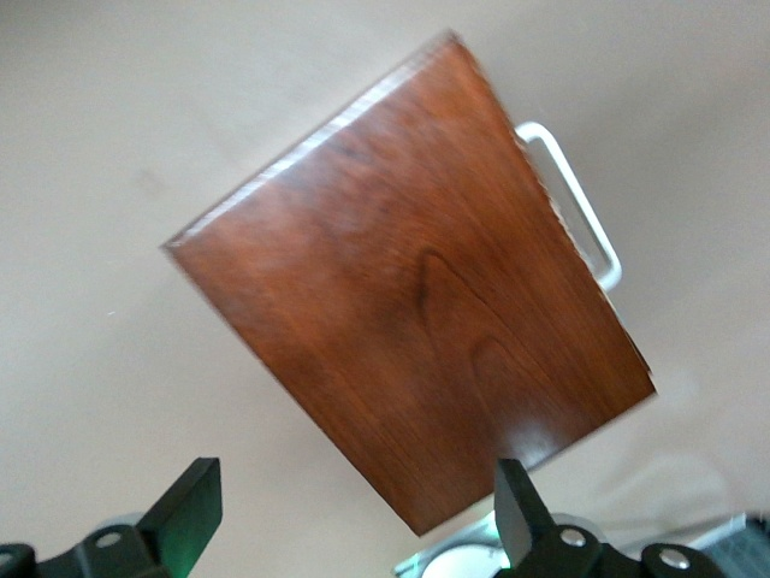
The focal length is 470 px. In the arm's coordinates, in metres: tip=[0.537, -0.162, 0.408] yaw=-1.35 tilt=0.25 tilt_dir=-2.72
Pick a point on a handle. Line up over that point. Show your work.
Handle: pixel (531, 131)
Where the gripper would land: (361, 289)
Offset right in the image ≈ 0.154 m
Offset up in the image ≈ 0.112 m
Image right, in the arm's axes = (cos(yaw), sin(yaw)) = (cos(-1.35), sin(-1.35)) = (0.219, -0.976)
Image up, in the arm's axes = (-sin(yaw), cos(yaw)) = (0.976, 0.219)
Move = offset right × image right + offset up × image up = 0.154 × (0.219, -0.976) + 0.112 × (0.976, 0.219) = (0.143, -0.126) m
New position = tip + move = (0.537, -0.162) + (0.143, -0.126) = (0.680, -0.288) m
Length of the move = √(0.143² + (-0.126)²) = 0.191 m
Lined up already (within 0.02 m)? 0.191 ≥ 0.02, so no
